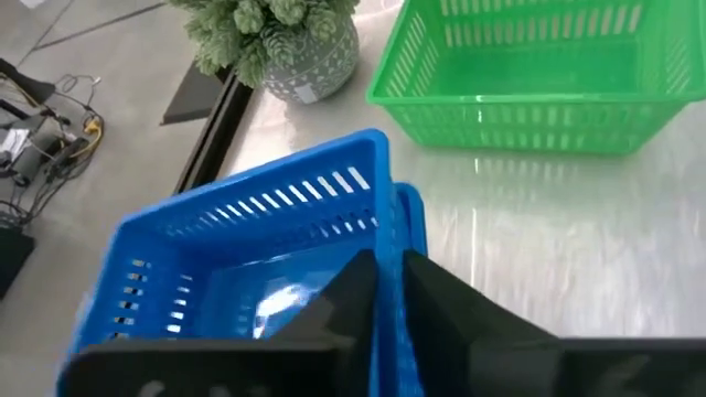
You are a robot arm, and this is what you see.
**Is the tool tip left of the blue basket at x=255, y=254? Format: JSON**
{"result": false}

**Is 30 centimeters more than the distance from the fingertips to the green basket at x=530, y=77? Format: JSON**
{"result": true}

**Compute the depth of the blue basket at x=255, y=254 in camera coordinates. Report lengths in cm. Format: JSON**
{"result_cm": 20.1}

